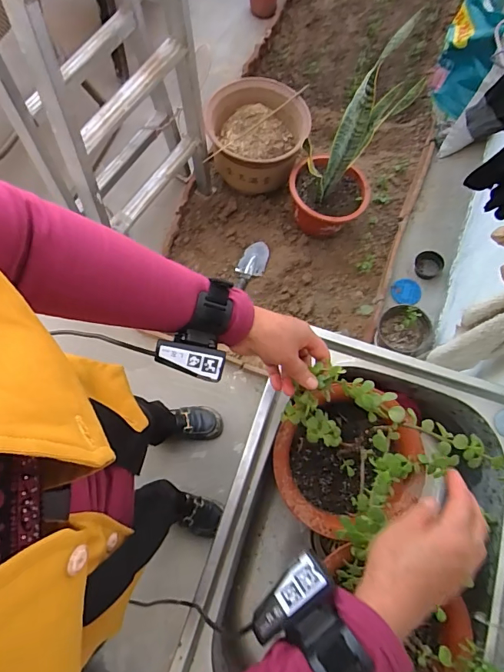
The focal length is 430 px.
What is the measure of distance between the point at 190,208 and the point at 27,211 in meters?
1.224

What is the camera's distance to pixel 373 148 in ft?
5.854

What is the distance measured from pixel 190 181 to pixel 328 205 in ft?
1.644

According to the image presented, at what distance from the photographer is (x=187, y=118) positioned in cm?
118.1

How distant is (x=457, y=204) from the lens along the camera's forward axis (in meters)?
1.633

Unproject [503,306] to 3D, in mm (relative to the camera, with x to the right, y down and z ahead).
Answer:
(428, -50, 734)

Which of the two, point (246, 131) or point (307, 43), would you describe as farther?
point (307, 43)

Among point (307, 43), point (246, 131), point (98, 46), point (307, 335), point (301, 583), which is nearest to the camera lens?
point (301, 583)

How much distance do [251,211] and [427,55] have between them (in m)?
1.240

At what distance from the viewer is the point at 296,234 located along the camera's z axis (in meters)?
1.519

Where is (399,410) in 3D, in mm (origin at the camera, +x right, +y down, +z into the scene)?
(166, 83, 484)

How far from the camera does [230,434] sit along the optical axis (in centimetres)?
130.3

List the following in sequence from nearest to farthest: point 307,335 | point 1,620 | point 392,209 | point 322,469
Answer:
point 1,620, point 307,335, point 322,469, point 392,209

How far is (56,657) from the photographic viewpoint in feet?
0.641

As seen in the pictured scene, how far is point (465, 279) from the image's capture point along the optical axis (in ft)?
4.556

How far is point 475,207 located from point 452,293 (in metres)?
0.413

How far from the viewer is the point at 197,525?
3.842ft

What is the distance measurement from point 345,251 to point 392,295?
0.233m

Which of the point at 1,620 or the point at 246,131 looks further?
the point at 246,131

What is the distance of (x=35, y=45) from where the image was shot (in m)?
0.649

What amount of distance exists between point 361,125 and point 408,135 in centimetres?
80.0

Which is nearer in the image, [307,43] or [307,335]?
[307,335]

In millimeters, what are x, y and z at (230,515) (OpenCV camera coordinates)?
(-28, 230, 554)
